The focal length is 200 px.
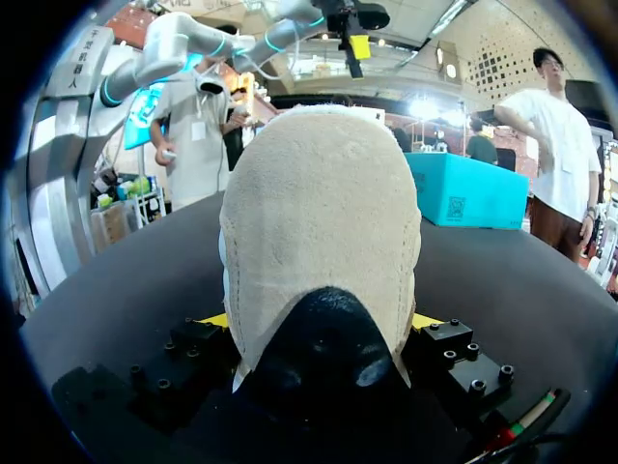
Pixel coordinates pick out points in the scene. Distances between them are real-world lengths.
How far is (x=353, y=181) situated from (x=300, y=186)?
1.6 centimetres

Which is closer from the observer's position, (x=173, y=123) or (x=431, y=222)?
(x=431, y=222)

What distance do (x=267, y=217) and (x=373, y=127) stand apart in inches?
1.83

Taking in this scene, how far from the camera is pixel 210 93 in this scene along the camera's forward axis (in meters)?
0.728

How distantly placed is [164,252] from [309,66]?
720.6cm

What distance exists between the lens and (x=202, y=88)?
27.00 inches

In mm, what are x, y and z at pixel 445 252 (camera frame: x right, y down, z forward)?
(168, 20, 241)

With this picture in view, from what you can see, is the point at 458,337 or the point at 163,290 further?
the point at 163,290

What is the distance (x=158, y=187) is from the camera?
1.576 metres

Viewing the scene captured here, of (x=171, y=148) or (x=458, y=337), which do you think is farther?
(x=171, y=148)

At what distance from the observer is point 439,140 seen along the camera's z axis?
3.561 meters

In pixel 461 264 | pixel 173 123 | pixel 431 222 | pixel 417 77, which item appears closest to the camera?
pixel 461 264

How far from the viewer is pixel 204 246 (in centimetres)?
25.2

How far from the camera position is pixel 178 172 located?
72.6 centimetres

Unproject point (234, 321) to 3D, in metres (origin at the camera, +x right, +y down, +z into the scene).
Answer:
(-0.032, 0.030, 0.065)

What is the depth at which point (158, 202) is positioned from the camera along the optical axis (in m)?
1.616

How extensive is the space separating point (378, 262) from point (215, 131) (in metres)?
1.094

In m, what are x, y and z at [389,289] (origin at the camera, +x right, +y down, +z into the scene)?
(0.023, 0.018, 0.065)

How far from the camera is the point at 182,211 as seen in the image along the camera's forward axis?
46.5 cm

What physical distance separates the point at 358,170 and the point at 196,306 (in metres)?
0.164

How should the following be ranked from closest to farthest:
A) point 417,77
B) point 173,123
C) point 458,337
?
point 458,337, point 173,123, point 417,77

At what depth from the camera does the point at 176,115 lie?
635mm

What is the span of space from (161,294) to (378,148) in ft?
0.701
